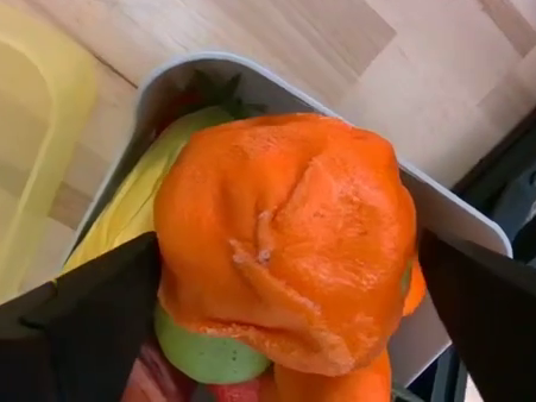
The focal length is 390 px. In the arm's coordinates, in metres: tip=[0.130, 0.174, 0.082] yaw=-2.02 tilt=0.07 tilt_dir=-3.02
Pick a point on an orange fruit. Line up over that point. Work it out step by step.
Orange fruit: at (284, 242)
Where the gripper would land: (302, 252)
Offset right in the picture ≈ -0.007 m
Offset up in the picture ≈ 0.017 m
Picture right, in the arm's axes = (cos(yaw), sin(yaw)) = (cos(-2.02), sin(-2.02)) = (-0.434, -0.901)
Picture up, in the arm's axes = (-sin(yaw), cos(yaw)) = (0.901, -0.434)
Move = offset right × picture right + offset up × picture up = -0.007 × (-0.434, -0.901) + 0.017 × (0.901, -0.434) = (0.018, -0.001) m
Target = tip + move = (0.130, 0.174) + (0.018, -0.001) = (0.148, 0.173) m
Length of the move = √(0.018² + (-0.001)²) = 0.018 m
Lined up to begin with (within 0.02 m)? 0.018 < 0.02, so yes
